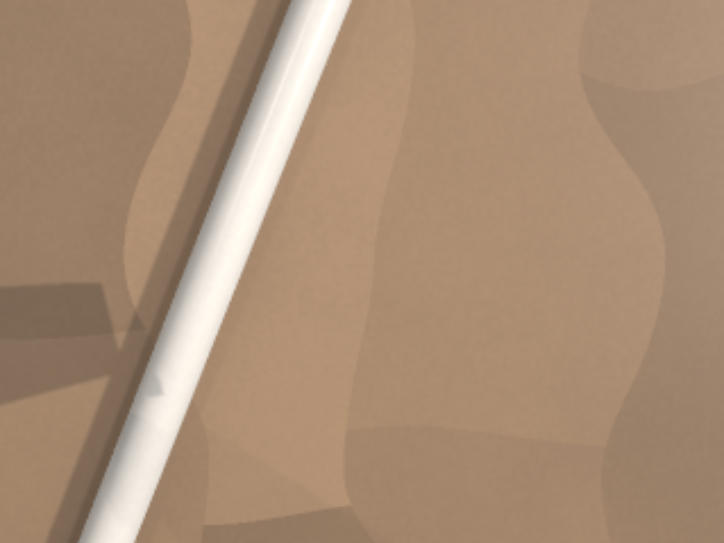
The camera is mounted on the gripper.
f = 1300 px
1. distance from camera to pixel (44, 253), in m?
0.142 m or so.
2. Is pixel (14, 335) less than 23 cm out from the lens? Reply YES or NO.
YES.
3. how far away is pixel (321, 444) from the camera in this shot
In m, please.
Approximately 0.149 m.
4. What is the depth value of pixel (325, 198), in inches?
5.6 in, roughly.
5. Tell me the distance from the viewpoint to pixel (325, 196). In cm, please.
Roughly 14.3 cm.
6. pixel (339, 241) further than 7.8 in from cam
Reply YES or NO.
NO.
